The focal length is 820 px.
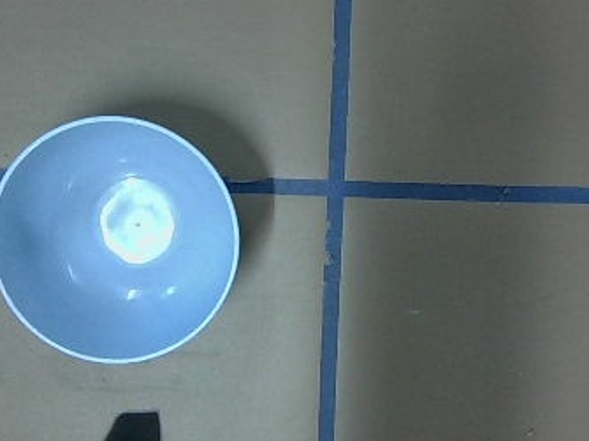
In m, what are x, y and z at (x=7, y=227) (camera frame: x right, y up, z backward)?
(-0.158, -0.004, -0.455)

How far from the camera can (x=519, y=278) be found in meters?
0.492

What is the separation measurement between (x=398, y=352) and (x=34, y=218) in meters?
0.230

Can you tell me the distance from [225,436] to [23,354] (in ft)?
0.446

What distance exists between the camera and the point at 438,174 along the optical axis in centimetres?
48.4

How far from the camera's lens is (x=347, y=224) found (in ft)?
1.616

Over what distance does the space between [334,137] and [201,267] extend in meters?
0.110

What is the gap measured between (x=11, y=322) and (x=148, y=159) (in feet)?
0.461

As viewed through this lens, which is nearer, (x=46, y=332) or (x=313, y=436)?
(x=46, y=332)

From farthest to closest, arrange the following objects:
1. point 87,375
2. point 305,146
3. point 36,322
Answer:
1. point 87,375
2. point 305,146
3. point 36,322

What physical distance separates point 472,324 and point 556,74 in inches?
6.22

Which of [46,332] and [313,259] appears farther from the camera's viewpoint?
[313,259]

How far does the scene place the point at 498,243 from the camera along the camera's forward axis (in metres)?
0.489

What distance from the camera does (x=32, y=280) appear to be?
46.6cm

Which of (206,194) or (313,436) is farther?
(313,436)

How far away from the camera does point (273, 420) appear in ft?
1.693

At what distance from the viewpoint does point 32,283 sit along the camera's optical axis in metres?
0.465

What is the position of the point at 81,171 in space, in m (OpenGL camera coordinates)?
(-0.123, 0.029, -0.474)

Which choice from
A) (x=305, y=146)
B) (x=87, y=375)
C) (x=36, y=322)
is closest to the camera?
(x=36, y=322)

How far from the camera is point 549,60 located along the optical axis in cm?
46.9

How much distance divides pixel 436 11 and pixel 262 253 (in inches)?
7.01

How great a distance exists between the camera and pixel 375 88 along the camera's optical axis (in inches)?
18.79

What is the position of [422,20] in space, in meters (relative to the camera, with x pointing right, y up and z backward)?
(0.075, 0.117, -0.469)
